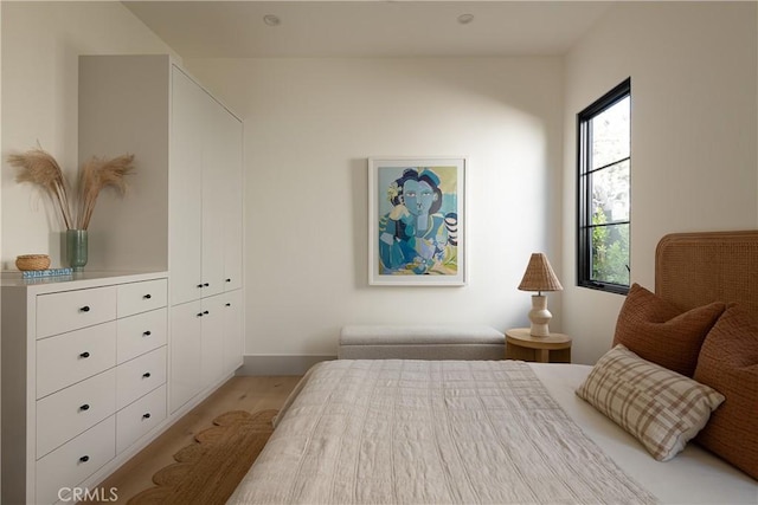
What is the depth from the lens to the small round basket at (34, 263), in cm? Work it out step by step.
Edges: (15, 263), (50, 262)
Real span across the line of sight ≈ 16.6 cm
Span in pixels = √((50 - 15)² + (263 - 262)²) = 35 px
Focal length ≈ 390 px
Depth = focal length × real span / span in pixels = 390 × 16.6 / 35 = 185.0 cm
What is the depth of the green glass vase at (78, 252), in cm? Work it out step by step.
Edges: (75, 229), (75, 271)
Real span across the line of sight ≈ 24.0 cm
Span in pixels = 271 - 229 = 42 px
Depth = focal length × real span / span in pixels = 390 × 24.0 / 42 = 222.9 cm
